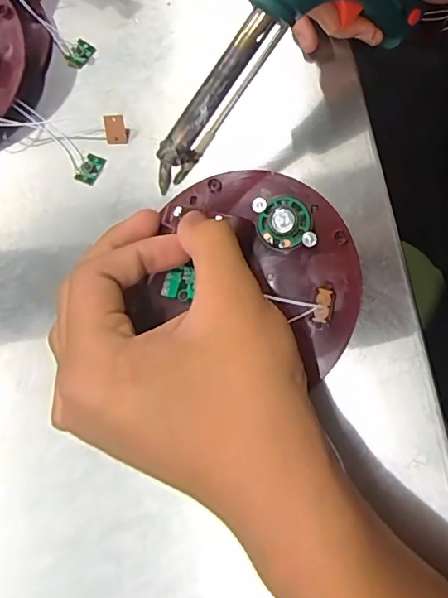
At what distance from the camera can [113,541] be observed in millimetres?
278

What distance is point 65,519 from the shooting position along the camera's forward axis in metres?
0.28

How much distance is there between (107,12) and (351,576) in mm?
324

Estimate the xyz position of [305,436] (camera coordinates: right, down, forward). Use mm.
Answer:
(33, 45, 200)

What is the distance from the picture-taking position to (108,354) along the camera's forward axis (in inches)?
7.94

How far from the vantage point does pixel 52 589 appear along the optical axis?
28.3cm

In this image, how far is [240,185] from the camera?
0.27 meters

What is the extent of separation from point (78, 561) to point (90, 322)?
12.4cm

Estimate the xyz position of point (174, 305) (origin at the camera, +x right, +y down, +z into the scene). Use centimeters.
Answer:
(-2.2, -0.3, 25.7)

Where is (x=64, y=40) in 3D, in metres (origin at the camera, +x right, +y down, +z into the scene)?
(-0.107, -0.171, 0.297)

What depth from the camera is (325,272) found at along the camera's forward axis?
26.1cm

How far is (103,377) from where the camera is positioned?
19.9 cm

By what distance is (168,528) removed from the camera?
272 millimetres

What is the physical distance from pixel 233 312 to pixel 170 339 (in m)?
0.03

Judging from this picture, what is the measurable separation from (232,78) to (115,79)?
0.421 feet

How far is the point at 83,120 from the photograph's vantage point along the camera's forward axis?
29.7 centimetres

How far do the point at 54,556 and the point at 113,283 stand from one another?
130 mm
